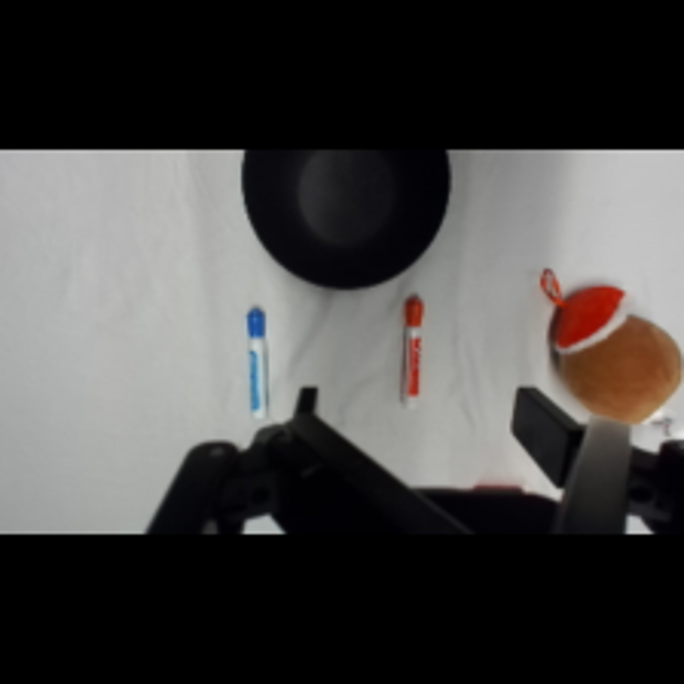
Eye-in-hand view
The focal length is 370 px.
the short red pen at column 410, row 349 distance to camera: 39.2 centimetres
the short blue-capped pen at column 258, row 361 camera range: 40.2 centimetres
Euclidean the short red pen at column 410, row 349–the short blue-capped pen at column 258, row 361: 16.5 centimetres
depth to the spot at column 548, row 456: 12.4 centimetres
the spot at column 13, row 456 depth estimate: 44.1 centimetres
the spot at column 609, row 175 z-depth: 36.3 centimetres
